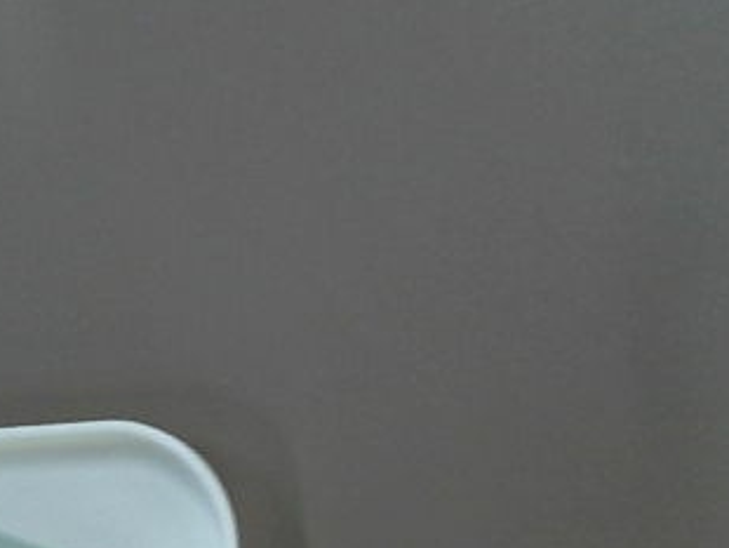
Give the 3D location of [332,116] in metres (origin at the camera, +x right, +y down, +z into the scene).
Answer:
(-0.009, -0.042, 0.299)

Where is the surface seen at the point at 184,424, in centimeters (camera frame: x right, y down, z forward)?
(-5.0, 4.2, 30.1)

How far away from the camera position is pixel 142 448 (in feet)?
0.978

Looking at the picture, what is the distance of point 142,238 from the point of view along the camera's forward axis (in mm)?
307

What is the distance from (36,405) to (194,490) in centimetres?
5.6

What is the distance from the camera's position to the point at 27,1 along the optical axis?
320mm

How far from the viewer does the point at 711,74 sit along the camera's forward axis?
0.282 meters

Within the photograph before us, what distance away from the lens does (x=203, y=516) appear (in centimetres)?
29.6

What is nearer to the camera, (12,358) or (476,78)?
(476,78)

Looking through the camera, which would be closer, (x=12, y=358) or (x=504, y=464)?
(x=504, y=464)

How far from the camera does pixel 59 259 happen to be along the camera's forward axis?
0.312 metres

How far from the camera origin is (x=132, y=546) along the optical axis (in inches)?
11.79

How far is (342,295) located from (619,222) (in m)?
0.072

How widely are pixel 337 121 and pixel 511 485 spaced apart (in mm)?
107

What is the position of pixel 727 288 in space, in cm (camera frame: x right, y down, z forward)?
(8.7, 0.4, 27.7)

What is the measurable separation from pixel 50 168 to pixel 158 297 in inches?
2.02

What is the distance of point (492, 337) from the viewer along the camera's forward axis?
0.940 feet

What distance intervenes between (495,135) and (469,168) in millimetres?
10

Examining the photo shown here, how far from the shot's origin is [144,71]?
310mm

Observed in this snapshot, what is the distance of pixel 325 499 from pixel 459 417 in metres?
0.042
